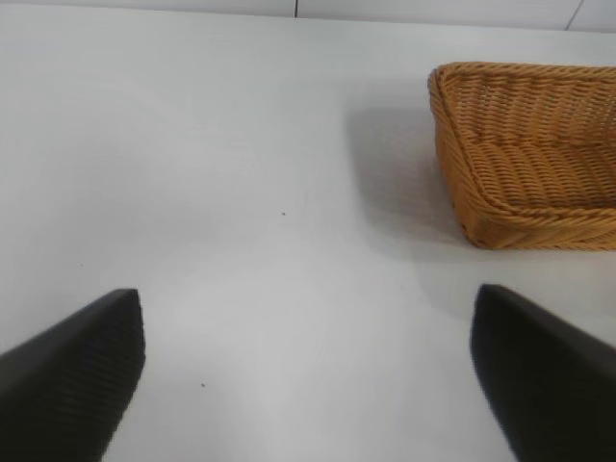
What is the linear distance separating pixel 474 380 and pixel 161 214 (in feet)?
0.97

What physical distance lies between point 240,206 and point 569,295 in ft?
0.99

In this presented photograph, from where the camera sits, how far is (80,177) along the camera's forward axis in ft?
1.53

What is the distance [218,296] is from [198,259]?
0.04m

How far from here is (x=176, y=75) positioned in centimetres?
56.6

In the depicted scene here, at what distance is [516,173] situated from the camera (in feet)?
1.62

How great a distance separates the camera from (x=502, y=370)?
11.0 centimetres

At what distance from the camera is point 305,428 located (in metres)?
0.35

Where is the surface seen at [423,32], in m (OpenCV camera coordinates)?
(0.145, -0.247, 0.665)

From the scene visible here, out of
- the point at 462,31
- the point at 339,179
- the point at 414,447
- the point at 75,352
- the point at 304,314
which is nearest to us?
the point at 75,352

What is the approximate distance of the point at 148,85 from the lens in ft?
1.81

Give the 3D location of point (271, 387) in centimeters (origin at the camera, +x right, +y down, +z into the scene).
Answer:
(-3.0, 12.3, 36.3)

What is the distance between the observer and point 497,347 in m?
0.11

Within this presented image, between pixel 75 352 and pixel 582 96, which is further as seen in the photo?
pixel 582 96

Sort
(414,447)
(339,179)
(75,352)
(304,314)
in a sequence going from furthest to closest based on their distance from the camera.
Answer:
(339,179) > (304,314) > (414,447) > (75,352)

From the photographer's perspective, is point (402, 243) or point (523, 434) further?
point (402, 243)

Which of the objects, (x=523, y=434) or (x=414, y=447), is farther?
(x=414, y=447)

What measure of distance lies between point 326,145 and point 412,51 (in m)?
0.21

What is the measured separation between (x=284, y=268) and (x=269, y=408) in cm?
11.7

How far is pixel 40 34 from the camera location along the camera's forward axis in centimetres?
58.9

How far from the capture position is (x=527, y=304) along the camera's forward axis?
10.8 cm

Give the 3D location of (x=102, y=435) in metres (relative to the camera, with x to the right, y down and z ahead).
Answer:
(-0.044, 0.045, 0.104)

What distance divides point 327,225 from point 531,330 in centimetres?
36.1
